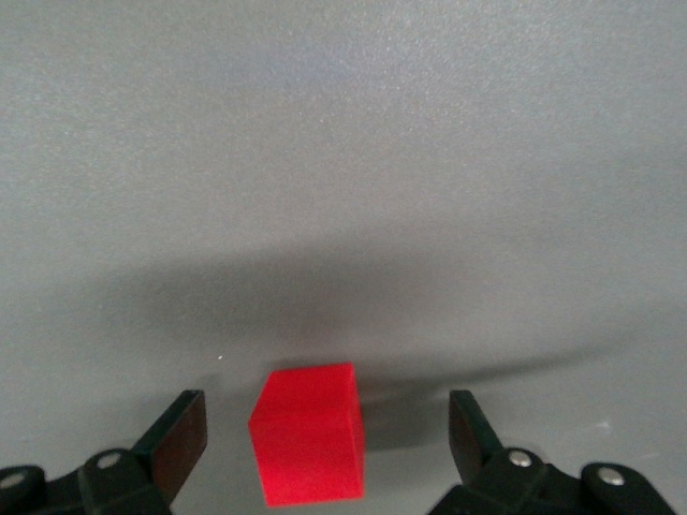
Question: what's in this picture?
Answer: A red cube on a plain grey surface, with a black gripper finger on either side of it.

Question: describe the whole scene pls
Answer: A bright red cube sits on a smooth, slightly speckled grey surface near the bottom of the view. Two black gripper fingers with visible silver screws come in at the lower left and lower right, on either side of the cube. Soft shadows fall across the surface behind it, and the rest of the surface is clear.

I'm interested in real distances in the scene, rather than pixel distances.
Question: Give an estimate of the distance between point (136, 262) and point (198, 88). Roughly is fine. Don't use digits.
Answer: Seven centimetres

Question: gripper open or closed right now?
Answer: Open

